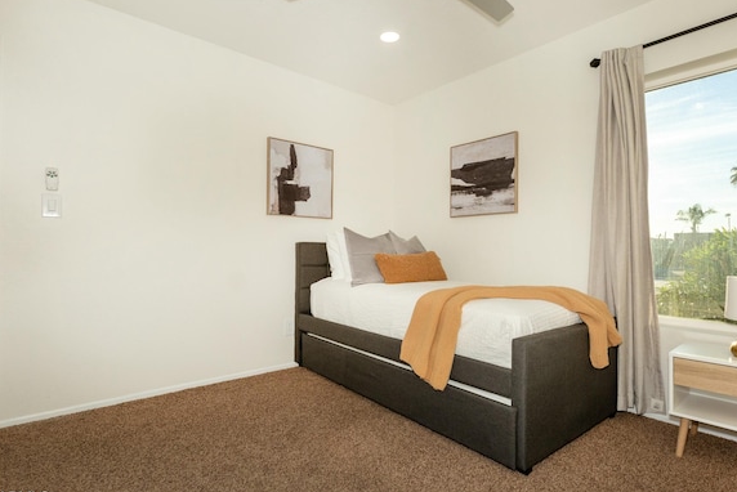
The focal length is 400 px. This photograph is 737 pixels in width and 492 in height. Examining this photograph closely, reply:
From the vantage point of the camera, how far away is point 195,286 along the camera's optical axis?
295 cm

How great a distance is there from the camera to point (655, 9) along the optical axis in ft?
8.09

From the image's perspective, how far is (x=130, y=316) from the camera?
8.78ft

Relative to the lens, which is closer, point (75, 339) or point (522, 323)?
point (522, 323)

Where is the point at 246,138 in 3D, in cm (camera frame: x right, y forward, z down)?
(-97, 323, -86)

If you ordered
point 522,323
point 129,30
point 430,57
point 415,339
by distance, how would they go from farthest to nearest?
point 430,57, point 129,30, point 415,339, point 522,323

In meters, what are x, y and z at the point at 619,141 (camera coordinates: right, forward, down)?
(1.58, 2.54, -0.66)

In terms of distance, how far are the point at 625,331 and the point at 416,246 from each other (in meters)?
1.71

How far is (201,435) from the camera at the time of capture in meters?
2.15

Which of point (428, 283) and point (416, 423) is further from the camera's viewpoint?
point (428, 283)

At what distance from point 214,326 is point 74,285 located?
933 mm

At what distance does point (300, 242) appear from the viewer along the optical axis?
346cm

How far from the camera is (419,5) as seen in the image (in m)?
2.56

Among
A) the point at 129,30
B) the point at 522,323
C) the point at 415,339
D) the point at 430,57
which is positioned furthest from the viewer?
the point at 430,57

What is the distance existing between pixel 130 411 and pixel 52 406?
44 centimetres

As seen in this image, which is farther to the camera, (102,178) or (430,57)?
(430,57)

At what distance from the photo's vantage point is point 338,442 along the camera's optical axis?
209 cm

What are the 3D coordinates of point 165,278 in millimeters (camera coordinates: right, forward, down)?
(-1418, 2814, 230)

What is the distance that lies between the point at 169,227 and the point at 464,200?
2404 millimetres

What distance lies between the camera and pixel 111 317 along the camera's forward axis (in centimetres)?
260

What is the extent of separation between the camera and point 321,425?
2.28 meters

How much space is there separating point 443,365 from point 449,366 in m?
0.03

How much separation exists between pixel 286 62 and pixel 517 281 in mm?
2608
